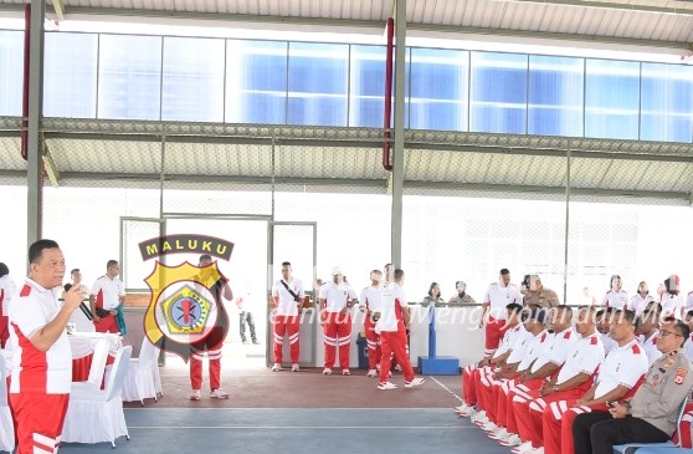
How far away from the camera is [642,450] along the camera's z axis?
4.90 meters

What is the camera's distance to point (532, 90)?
14.7 m

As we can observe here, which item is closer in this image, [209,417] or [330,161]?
[209,417]

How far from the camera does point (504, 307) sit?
1320 centimetres

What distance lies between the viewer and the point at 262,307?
47.1ft

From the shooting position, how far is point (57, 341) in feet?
15.9

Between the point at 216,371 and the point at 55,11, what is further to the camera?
the point at 55,11

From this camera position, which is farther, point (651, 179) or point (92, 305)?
point (651, 179)

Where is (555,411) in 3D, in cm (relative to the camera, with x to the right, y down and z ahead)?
(165, 145, 625)

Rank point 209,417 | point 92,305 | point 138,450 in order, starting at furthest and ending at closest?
point 92,305 > point 209,417 > point 138,450

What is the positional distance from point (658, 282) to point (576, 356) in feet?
28.1

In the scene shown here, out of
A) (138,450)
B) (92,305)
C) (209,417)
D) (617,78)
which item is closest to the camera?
(138,450)

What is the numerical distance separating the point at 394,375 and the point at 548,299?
3.73 metres

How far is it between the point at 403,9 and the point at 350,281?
4618 mm

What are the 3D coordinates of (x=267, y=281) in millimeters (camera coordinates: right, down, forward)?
(-1283, 930, 13881)

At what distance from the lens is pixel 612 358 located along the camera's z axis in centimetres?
566

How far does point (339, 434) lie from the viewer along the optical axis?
7.95 meters

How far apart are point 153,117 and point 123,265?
8.32 ft

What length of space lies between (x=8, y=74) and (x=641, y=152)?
427 inches

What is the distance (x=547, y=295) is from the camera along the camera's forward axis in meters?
10.9

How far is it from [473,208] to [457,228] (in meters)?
0.48

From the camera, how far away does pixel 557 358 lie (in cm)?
719

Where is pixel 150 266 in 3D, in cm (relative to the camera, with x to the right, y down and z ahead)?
(-311, 67, 1372)
